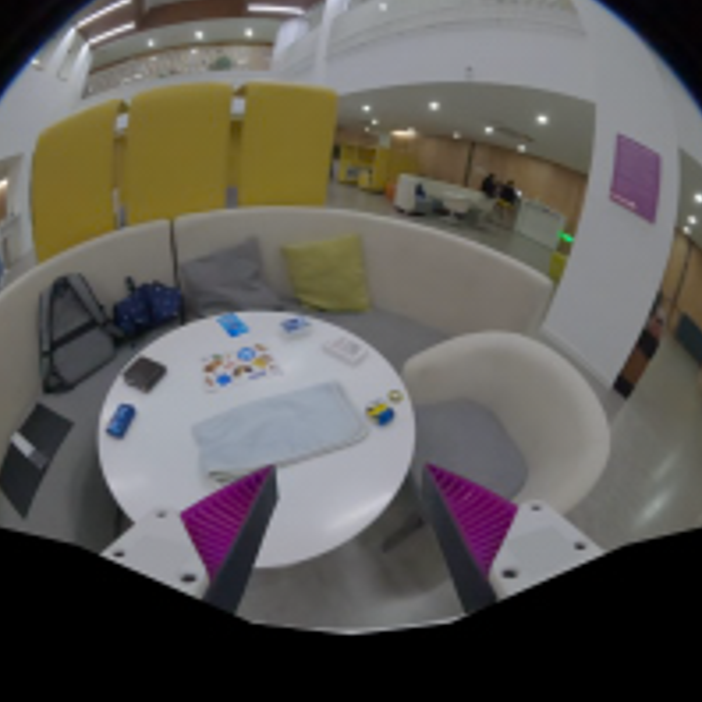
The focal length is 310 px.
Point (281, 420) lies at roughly 67.3 cm from the camera.
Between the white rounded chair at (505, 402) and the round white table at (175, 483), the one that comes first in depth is the round white table.
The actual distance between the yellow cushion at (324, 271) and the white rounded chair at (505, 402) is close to 103.3 cm.
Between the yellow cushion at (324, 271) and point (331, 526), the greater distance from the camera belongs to the yellow cushion at (324, 271).
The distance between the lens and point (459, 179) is 790.5 cm.
